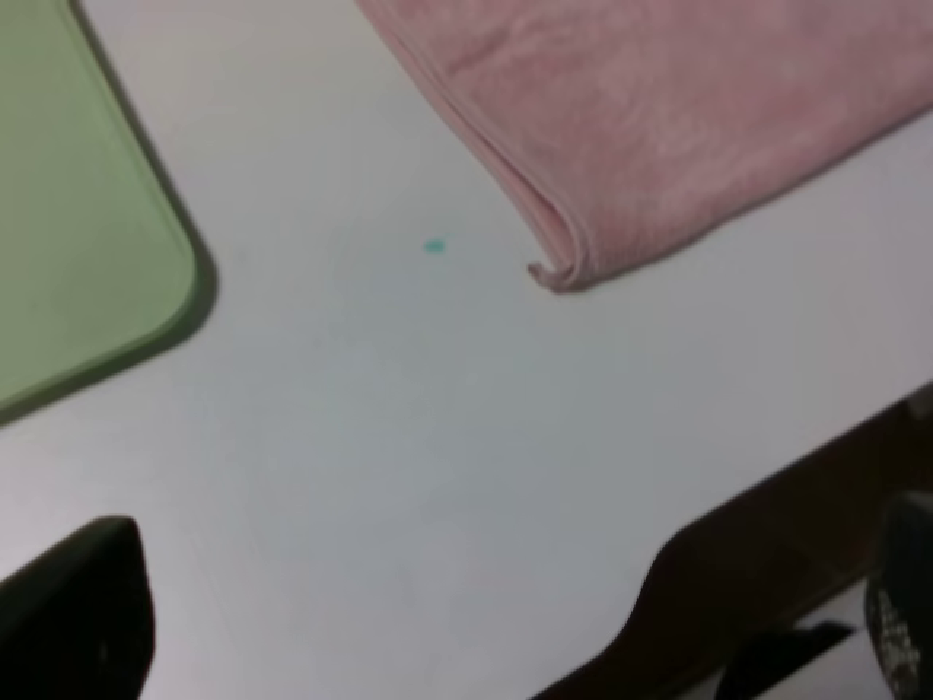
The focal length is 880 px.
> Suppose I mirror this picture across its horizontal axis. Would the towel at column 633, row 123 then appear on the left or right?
right
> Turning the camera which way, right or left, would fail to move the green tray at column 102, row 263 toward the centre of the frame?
right
